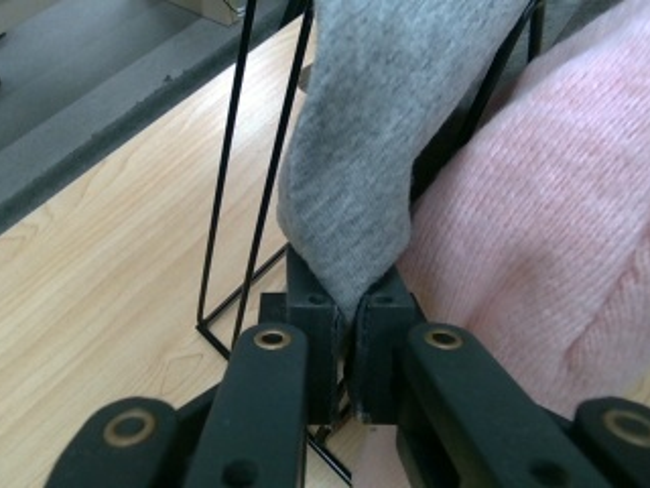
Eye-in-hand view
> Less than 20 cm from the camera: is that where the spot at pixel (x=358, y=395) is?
yes
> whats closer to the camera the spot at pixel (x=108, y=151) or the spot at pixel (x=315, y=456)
The spot at pixel (x=315, y=456) is nearer the lens.
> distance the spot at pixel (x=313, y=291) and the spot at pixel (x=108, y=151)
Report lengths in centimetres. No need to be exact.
It's about 130 cm.
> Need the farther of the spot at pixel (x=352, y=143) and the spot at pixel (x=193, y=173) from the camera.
The spot at pixel (x=193, y=173) lies farther out.
